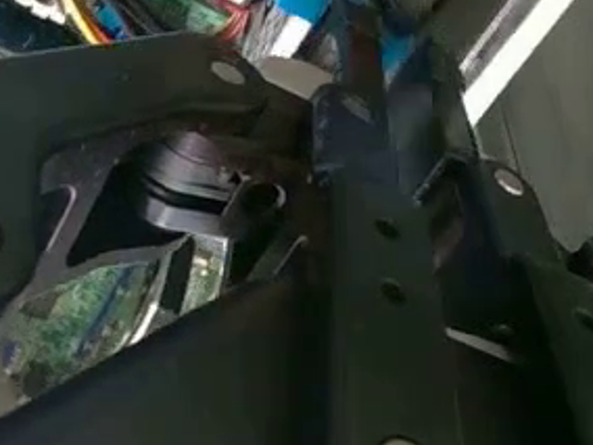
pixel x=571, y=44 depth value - 27 centimeters.
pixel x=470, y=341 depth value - 10 centimeters.
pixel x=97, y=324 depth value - 42 centimeters.
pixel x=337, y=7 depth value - 15 centimeters.
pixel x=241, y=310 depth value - 8 centimeters.
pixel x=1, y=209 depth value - 7 centimeters.
